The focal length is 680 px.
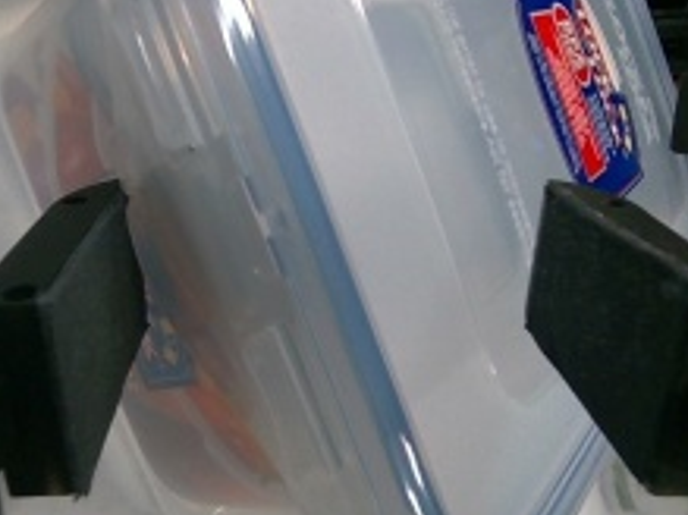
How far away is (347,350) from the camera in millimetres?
91

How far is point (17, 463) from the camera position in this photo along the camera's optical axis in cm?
6.8

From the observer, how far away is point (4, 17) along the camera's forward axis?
0.389 feet

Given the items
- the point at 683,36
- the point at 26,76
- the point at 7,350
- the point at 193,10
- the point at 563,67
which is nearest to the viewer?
the point at 7,350

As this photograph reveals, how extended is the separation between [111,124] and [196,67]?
0.015 m

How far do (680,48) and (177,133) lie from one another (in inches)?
8.77

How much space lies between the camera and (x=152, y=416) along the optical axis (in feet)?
0.400

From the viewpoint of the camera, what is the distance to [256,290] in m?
0.094

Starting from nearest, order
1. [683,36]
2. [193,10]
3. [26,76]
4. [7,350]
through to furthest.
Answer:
[7,350]
[193,10]
[26,76]
[683,36]

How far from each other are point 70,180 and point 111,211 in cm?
2.6

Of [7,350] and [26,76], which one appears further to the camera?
[26,76]

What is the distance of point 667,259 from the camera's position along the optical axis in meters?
0.078

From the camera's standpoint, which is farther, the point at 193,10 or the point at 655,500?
the point at 655,500

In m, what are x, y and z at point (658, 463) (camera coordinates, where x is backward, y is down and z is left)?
(-0.079, 0.023, -0.035)

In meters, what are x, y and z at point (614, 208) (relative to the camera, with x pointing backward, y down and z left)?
(-0.093, -0.006, -0.036)

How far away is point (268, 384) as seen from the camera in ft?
0.321

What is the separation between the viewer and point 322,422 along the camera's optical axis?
9.5 centimetres

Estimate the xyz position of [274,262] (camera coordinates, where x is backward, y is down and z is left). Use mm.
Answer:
(-91, 1, 9)

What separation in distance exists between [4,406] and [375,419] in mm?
47

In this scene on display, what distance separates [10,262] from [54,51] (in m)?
0.044

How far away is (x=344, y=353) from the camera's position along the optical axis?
91 mm

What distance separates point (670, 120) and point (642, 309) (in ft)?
0.515
